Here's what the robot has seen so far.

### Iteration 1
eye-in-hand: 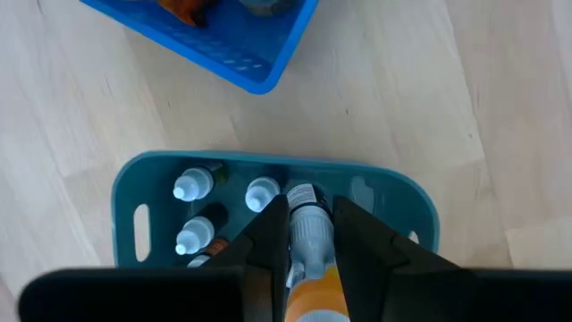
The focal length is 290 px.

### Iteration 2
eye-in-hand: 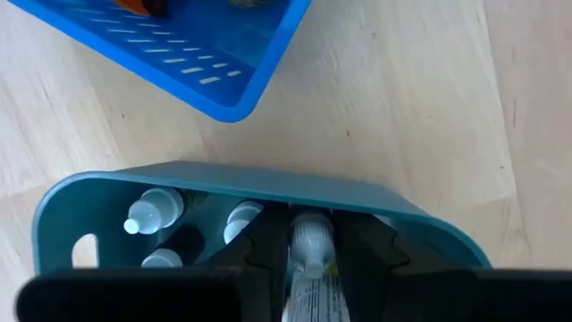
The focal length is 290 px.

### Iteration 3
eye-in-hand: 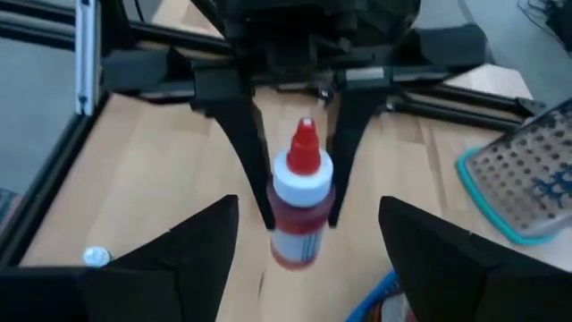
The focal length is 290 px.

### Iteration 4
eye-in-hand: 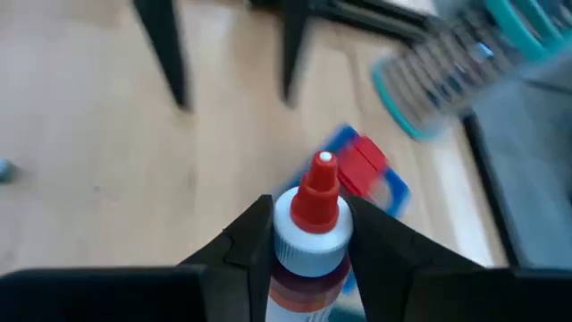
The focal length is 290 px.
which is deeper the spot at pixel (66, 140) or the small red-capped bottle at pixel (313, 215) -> the spot at pixel (66, 140)
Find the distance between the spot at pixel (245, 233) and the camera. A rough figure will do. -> approximately 7 cm
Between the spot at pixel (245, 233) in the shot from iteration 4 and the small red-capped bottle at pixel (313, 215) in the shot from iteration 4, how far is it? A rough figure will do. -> approximately 2 cm
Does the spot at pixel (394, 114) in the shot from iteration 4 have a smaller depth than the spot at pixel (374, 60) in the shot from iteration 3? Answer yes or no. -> no
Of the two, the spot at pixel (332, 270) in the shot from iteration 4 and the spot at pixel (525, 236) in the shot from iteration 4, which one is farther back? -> the spot at pixel (525, 236) in the shot from iteration 4
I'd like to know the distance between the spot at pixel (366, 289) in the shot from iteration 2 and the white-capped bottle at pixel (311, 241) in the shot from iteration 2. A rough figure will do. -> approximately 2 cm
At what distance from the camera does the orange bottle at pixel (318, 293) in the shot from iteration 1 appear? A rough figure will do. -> approximately 11 cm
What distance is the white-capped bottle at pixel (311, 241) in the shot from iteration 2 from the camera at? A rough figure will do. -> approximately 8 cm
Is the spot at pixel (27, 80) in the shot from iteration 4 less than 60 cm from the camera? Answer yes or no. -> yes
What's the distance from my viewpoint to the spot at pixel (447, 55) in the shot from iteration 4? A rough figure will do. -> approximately 39 cm
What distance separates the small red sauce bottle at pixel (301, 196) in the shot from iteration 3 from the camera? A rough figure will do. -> approximately 13 cm
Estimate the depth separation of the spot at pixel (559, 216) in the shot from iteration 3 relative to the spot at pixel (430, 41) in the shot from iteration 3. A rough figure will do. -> approximately 22 cm
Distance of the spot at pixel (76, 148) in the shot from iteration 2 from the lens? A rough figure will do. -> approximately 16 cm
